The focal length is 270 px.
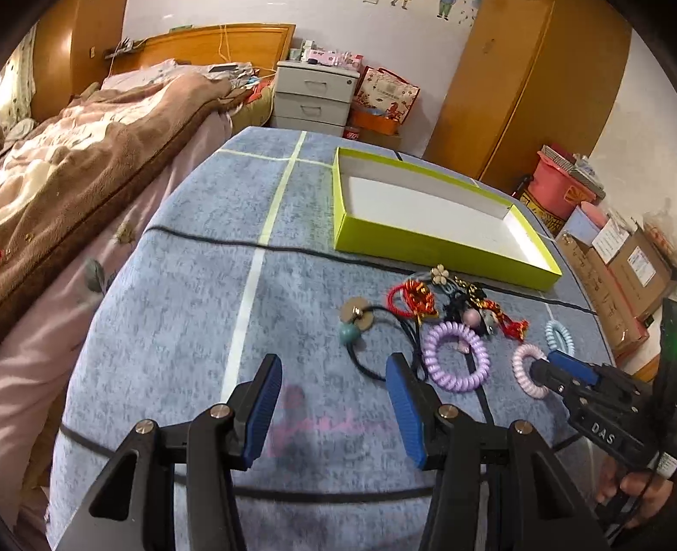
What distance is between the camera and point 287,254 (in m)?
0.192

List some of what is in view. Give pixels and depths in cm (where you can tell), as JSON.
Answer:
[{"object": "blue cloth tabletop", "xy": [172, 305], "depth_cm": 14.0}, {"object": "purple spiral tie", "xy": [456, 356]}]

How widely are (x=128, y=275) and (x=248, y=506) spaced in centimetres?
16.1

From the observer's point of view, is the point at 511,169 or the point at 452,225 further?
the point at 511,169

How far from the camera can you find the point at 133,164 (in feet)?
1.204

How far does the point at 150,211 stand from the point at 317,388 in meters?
0.472

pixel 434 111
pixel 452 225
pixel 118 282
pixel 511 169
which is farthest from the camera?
pixel 434 111

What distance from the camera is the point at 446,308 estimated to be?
0.184 meters

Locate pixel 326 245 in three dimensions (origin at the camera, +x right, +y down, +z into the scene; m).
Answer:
(-0.009, -0.024, 0.211)

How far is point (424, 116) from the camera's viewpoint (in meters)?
1.526

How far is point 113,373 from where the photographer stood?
101 millimetres

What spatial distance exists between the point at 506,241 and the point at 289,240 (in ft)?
0.940

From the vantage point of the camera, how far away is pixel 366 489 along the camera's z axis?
0.099 meters

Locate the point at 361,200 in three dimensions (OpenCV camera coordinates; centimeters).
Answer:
(2.4, -7.9, 27.2)

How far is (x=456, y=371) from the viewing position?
160 millimetres

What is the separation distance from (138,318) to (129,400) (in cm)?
5.3

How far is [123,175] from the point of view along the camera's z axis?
1.114 ft

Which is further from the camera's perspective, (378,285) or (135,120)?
(135,120)
